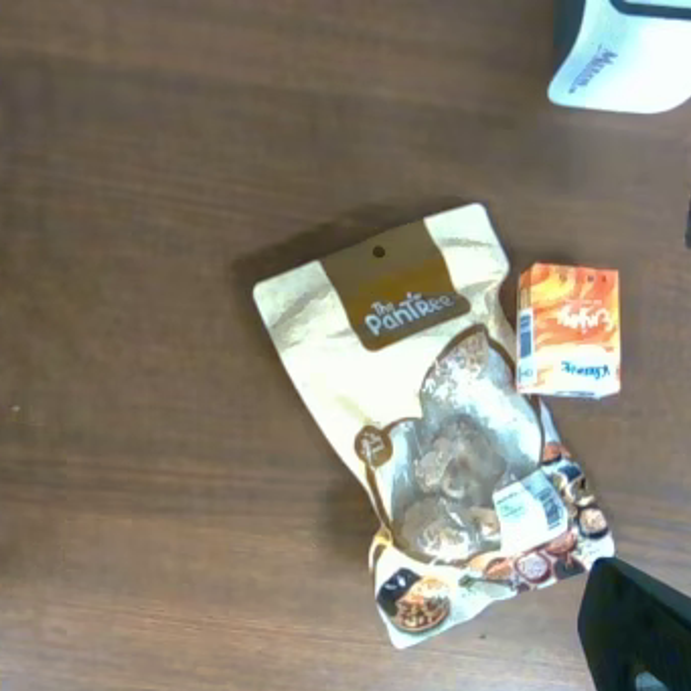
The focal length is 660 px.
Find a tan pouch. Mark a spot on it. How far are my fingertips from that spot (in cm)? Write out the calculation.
Where the fingertips would meet: pixel (256, 598), depth ≈ 9.5 cm
Tan pouch: pixel (386, 317), depth ≈ 36.9 cm
Forward = object depth - fingertip depth = 36.9 - 9.5 = 27.4 cm
Right of the fingertips ≈ 7.0 cm
Down from the fingertips ≈ -6.1 cm
Total distance = √(forward² + right² + down²) = √(27.4² + 7.0² + (-6.1)²) = 28.9 cm
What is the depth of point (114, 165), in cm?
40.9
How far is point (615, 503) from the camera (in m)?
0.40
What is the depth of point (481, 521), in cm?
36.0
